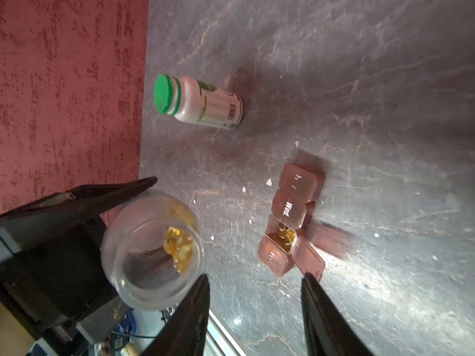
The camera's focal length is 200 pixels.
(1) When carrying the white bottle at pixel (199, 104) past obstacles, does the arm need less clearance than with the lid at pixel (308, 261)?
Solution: no
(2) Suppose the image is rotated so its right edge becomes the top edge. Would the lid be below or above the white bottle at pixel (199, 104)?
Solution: above
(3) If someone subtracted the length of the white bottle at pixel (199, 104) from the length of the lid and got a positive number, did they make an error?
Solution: yes
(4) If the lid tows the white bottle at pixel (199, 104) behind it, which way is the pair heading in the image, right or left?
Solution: right
